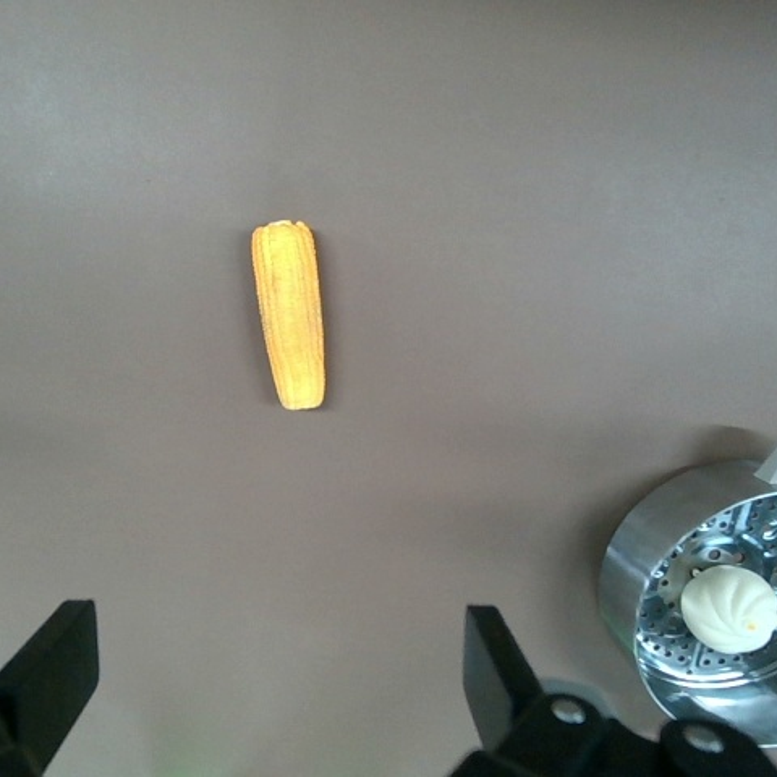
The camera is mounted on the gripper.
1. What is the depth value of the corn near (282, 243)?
It's 0.495 m away.
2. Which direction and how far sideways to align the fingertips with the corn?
It's 0.022 m to the left.
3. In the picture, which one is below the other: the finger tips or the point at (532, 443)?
In the picture, the finger tips are below the point at (532, 443).
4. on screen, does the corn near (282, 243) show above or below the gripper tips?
The corn near (282, 243) appears above the gripper tips in the shot.
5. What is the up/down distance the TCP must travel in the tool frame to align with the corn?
Just 0.137 m up.
